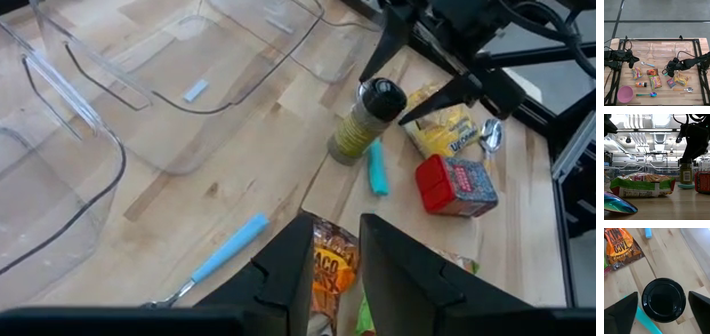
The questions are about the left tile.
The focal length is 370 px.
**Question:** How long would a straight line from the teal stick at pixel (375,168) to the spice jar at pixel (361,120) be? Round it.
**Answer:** 8 centimetres

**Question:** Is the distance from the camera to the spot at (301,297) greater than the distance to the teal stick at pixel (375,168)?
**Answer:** No

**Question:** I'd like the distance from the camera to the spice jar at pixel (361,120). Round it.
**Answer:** 39 centimetres

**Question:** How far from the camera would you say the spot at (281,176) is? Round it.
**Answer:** 40 centimetres

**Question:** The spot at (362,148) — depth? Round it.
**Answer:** 42 centimetres

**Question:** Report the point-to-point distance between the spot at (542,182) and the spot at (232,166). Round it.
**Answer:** 53 centimetres

